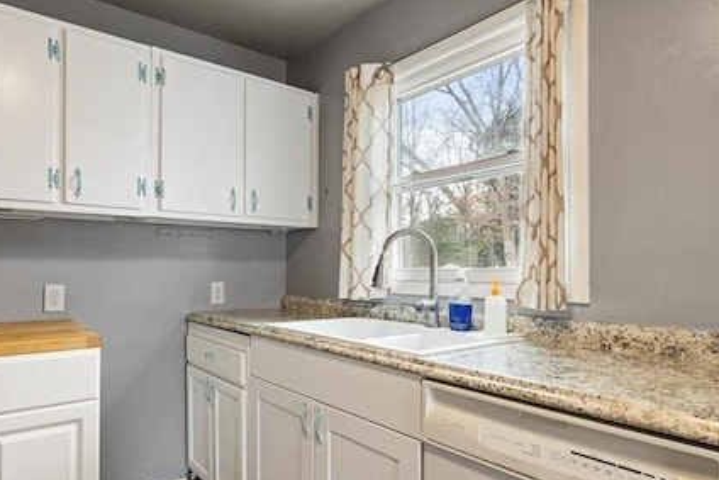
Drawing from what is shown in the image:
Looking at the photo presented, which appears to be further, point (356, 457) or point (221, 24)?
point (221, 24)

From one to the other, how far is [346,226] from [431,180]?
17.2 inches

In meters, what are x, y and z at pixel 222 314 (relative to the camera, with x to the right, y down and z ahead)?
(-0.68, 0.37, 2.30)

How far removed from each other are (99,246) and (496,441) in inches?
75.0

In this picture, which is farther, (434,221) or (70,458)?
(434,221)

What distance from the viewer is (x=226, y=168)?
2.25 m

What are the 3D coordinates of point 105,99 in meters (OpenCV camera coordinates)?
(-1.03, -0.56, 1.89)

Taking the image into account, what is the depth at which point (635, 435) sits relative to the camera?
2.75ft

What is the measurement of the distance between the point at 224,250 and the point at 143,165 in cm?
71

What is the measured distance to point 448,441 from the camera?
3.70 feet

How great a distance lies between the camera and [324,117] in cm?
260

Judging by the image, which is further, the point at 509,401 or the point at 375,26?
the point at 375,26

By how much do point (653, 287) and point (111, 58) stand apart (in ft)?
6.78

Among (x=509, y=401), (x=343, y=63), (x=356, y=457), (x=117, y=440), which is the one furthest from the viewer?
(x=343, y=63)

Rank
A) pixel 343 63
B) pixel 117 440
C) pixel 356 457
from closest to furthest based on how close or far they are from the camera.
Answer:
pixel 356 457 < pixel 117 440 < pixel 343 63

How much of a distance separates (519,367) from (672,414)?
374 millimetres

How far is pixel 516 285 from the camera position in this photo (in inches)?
68.7

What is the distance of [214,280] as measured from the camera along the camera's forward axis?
8.19ft

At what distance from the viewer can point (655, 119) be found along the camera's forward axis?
141 cm

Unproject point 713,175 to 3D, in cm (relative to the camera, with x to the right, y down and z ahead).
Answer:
(88, -15, 130)

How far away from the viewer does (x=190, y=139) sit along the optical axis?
83.8 inches

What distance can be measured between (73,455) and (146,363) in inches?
30.0

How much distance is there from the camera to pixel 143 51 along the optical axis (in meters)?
2.00
